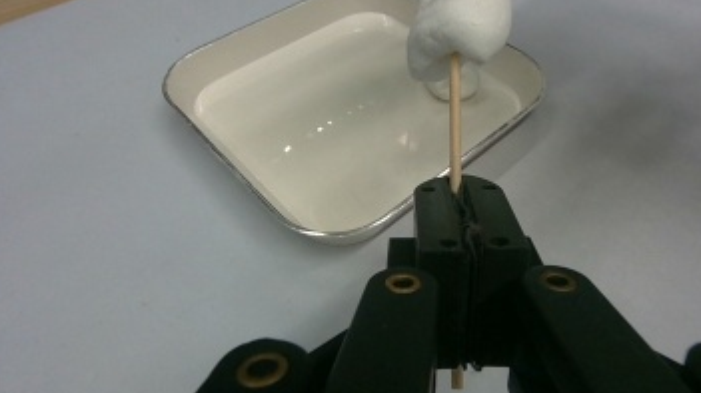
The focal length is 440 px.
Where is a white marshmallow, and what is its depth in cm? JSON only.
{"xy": [462, 24], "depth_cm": 11.4}
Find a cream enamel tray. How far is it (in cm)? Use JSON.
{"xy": [296, 94], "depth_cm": 23.4}
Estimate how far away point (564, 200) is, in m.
0.194
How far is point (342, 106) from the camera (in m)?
0.228
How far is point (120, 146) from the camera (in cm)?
21.5
